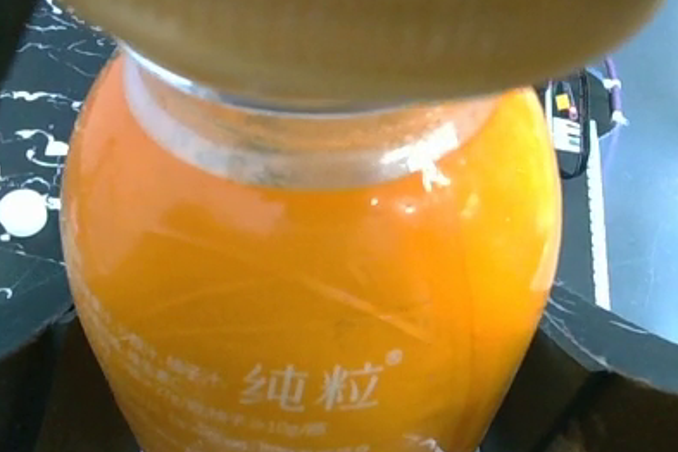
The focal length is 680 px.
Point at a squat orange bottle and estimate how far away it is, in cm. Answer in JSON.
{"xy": [306, 323], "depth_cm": 6.8}
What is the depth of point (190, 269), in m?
0.07
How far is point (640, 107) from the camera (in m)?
0.61
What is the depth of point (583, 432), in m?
0.08
